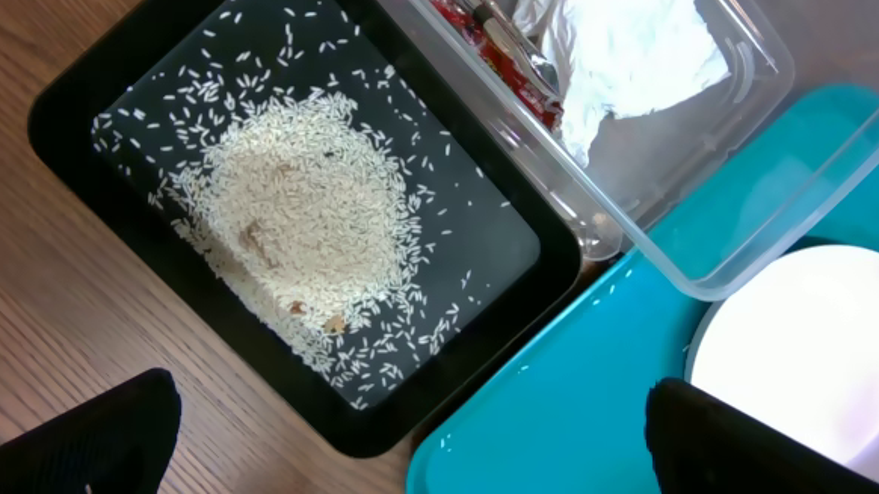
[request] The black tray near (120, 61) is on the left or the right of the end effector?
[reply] Left
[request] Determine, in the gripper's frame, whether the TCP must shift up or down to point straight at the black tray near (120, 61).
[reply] Up
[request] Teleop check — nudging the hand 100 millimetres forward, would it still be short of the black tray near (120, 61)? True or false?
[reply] True
